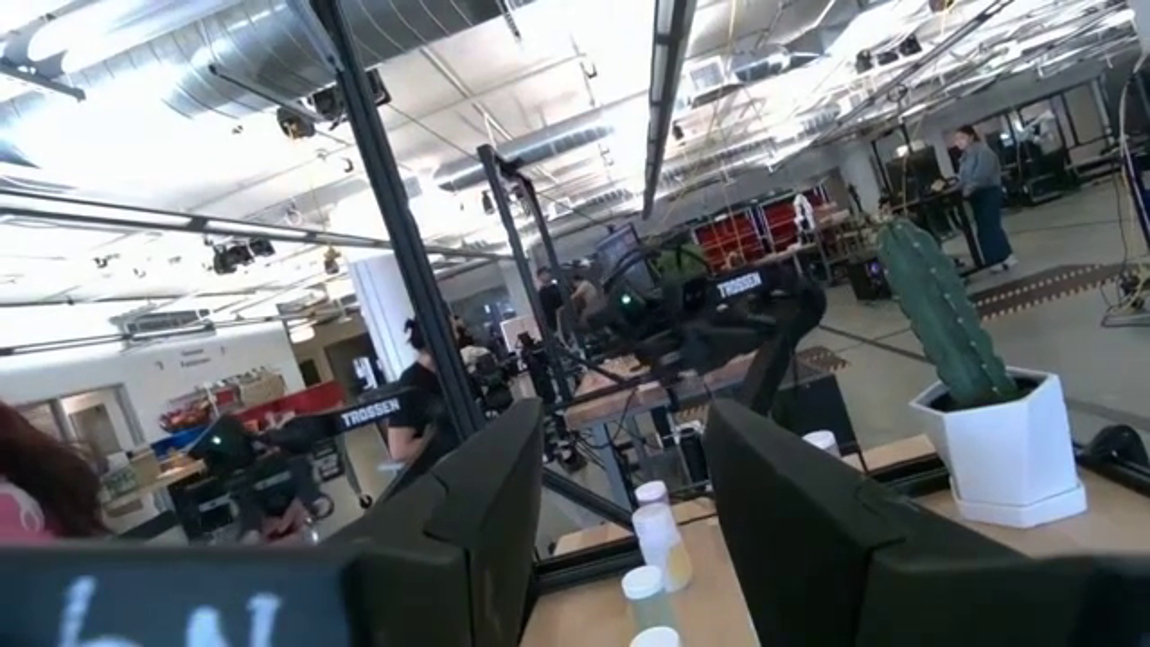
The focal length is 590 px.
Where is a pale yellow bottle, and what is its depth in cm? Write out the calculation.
Location: (656, 529)
Opposite edges: (646, 505), (679, 588)
Size in pixels = √((679 − 646)² + (588 − 505)²) = 89 px
True size ≈ 6.5 cm
Depth = focal length × true size / size in pixels = 590 × 6.5 / 89 = 43.1 cm
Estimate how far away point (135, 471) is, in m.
2.384
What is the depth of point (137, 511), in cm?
268.6
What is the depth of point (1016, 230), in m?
4.642
